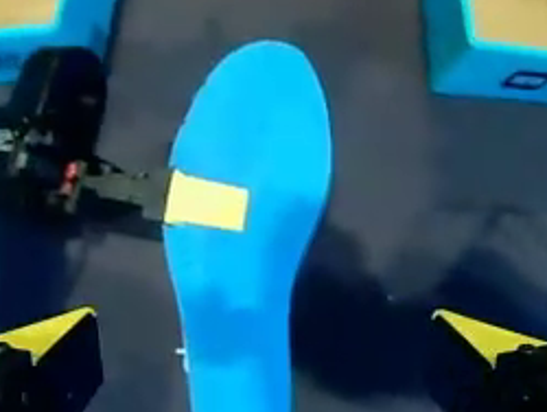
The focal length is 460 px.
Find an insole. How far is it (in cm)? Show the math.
Location: (257, 132)
Edge pixels: (165, 242), (303, 255)
Apparent size = √((303 - 165)² + (255 - 242)²) = 139 px
Real size ≈ 7.3 cm
Distance from the camera = focal length · real size / apparent size = 460 · 7.3 / 139 = 24.2 cm
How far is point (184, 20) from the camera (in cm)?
56.8
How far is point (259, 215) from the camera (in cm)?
24.0
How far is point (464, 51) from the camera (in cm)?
42.0
